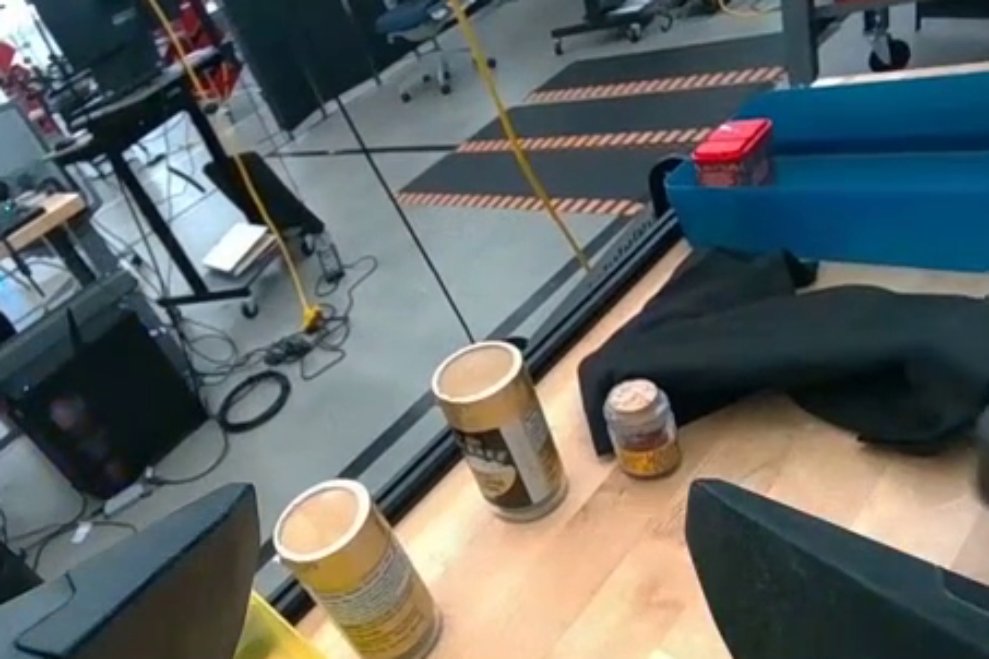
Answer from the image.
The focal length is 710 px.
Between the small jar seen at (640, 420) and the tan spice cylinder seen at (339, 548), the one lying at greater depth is the small jar.
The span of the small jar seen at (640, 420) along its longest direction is 6.5 cm.
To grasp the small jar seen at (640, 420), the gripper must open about 3.9 cm.
